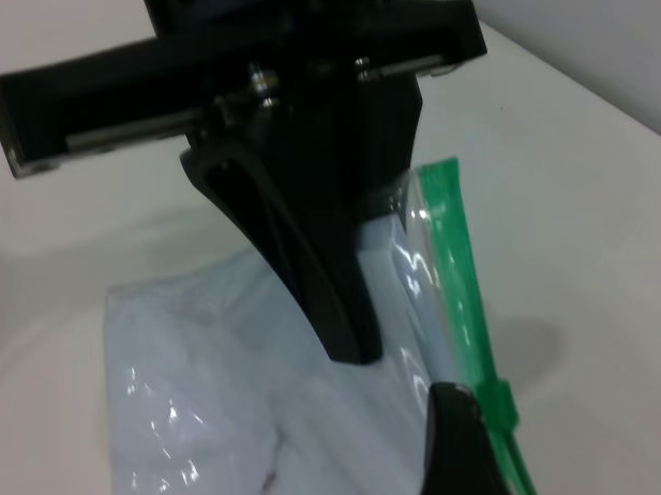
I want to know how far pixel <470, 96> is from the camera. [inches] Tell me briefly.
From the lens, pixel <470, 96> is about 18.4in away.

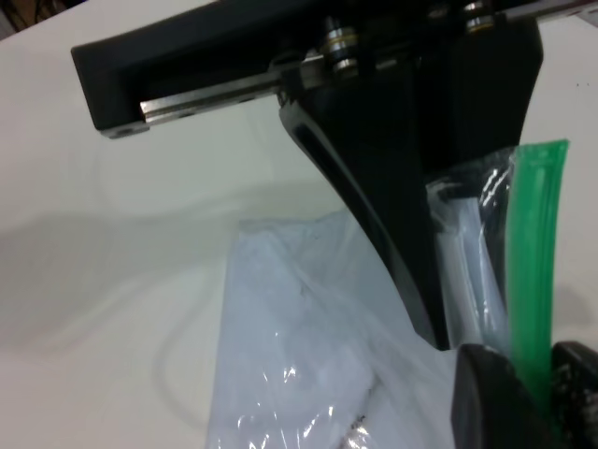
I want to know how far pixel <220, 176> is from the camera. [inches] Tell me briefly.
From the lens, pixel <220, 176> is about 16.8in away.

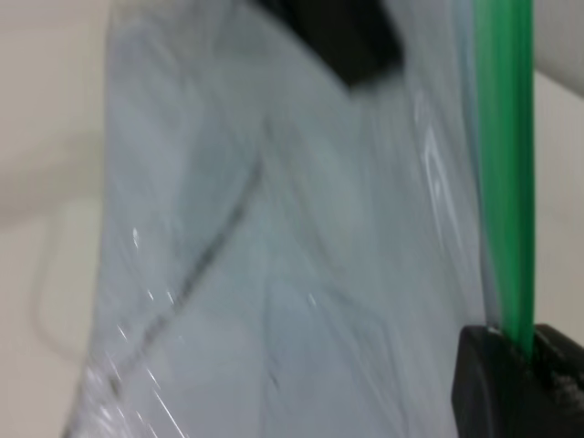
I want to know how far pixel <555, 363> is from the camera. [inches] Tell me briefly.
From the lens, pixel <555, 363> is about 4.5in away.

